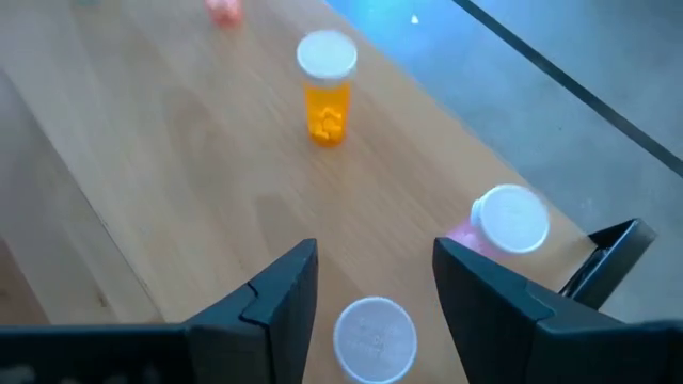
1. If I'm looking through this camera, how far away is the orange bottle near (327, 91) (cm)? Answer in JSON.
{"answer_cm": 15.4}
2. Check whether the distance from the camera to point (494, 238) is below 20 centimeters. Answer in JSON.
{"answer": true}
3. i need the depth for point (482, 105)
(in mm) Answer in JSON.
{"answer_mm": 1434}
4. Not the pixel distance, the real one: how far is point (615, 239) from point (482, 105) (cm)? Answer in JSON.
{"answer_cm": 138.9}
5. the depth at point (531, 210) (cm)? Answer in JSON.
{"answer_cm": 13.0}
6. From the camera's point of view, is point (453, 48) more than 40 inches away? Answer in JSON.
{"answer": true}
